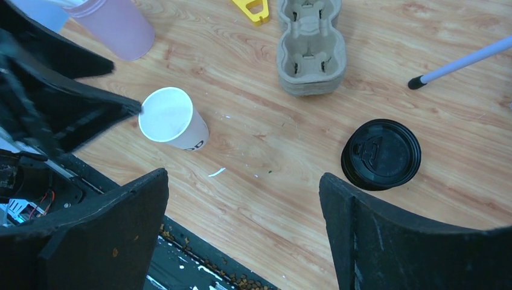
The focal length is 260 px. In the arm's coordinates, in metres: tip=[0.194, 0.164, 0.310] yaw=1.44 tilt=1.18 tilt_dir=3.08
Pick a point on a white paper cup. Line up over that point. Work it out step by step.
White paper cup: pixel (171, 122)
Spot straight below the gripper: (282, 207)
Error right in the image: about -0.184 m
Error up in the image: about 0.142 m
Image right, in the arm's axes = (cos(yaw), sin(yaw)) = (cos(1.44), sin(1.44)) = (0.130, 0.991)
Image up, in the arm's axes = (-sin(yaw), cos(yaw)) = (-0.991, 0.130)
Move = error right * image right + error up * image up = -0.184 * (0.130, 0.991) + 0.142 * (-0.991, 0.130) = (-0.165, -0.164) m
New position = tip + move = (0.194, 0.164) + (-0.165, -0.164) = (0.029, 0.000) m
Length of the move = sqrt((-0.165)^2 + (-0.164)^2) = 0.233 m
Lined up to begin with (within 0.02 m)? 0.233 >= 0.02, so no
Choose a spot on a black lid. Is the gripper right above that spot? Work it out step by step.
Black lid: pixel (381, 155)
Spot straight below the gripper: (282, 207)
Error right in the image: about 0.143 m
Error up in the image: about 0.062 m
Image right, in the arm's axes = (cos(yaw), sin(yaw)) = (cos(1.44), sin(1.44)) = (0.130, 0.991)
Image up, in the arm's axes = (-sin(yaw), cos(yaw)) = (-0.991, 0.130)
Move = error right * image right + error up * image up = 0.143 * (0.130, 0.991) + 0.062 * (-0.991, 0.130) = (-0.043, 0.150) m
New position = tip + move = (0.194, 0.164) + (-0.043, 0.150) = (0.151, 0.314) m
Length of the move = sqrt((-0.043)^2 + 0.150^2) = 0.156 m
Lined up (within 0.02 m)? 0.156 >= 0.02, so no
